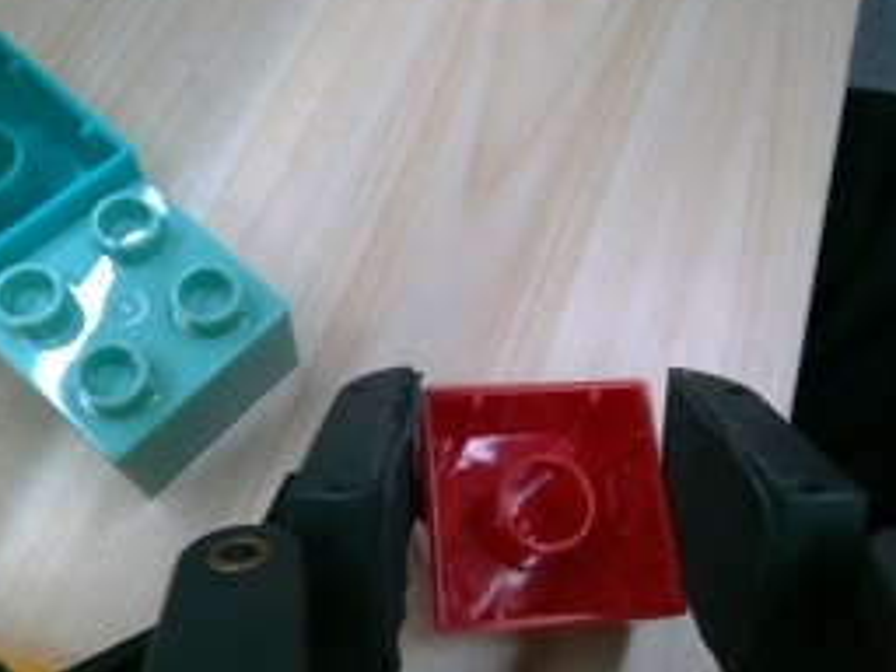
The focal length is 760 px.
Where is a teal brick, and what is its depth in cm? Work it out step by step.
Pixel: (127, 316)
Opposite edges: (55, 243), (234, 421)
Size in the image = sqrt((234 - 55)^2 + (421 - 243)^2) = 252 px
Physical size: about 3.5 cm
Distance = focal length * physical size / size in the image = 760 * 3.5 / 252 = 10.6 cm
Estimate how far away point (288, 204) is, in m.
0.14
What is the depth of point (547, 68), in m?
0.15
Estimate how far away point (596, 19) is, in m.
0.16
